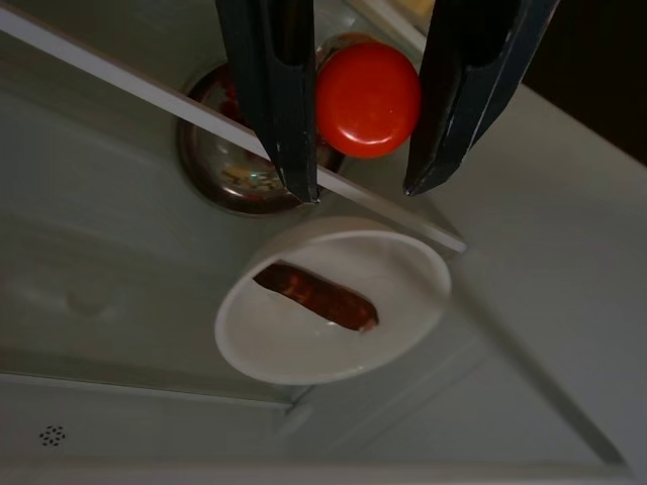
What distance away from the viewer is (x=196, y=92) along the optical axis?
0.345 m

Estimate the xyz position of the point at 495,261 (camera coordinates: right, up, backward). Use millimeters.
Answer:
(126, -9, -292)

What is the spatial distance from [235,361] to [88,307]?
206 mm

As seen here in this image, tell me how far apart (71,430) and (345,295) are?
0.227m

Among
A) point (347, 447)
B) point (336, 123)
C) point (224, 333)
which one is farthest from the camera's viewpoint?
point (347, 447)

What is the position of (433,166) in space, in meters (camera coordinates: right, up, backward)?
(0.024, 0.019, -0.089)

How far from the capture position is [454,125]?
7.8 centimetres

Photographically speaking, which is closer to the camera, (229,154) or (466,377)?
(466,377)

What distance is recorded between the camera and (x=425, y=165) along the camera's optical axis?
91 millimetres

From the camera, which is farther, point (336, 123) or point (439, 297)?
point (439, 297)

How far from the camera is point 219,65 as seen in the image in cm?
33.6

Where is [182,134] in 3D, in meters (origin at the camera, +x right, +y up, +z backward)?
(-0.128, 0.104, -0.363)

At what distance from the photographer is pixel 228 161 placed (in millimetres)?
411

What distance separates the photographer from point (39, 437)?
0.922 feet

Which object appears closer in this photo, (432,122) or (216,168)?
(432,122)

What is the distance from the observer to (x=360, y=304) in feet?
0.967

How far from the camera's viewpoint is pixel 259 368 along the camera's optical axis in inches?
11.27

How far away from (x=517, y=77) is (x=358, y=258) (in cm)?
21.6

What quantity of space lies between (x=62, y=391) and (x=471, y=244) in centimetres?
34.2

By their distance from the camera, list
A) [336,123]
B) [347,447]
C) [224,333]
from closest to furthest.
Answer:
[336,123]
[224,333]
[347,447]

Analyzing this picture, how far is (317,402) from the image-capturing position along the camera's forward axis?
1.310 feet
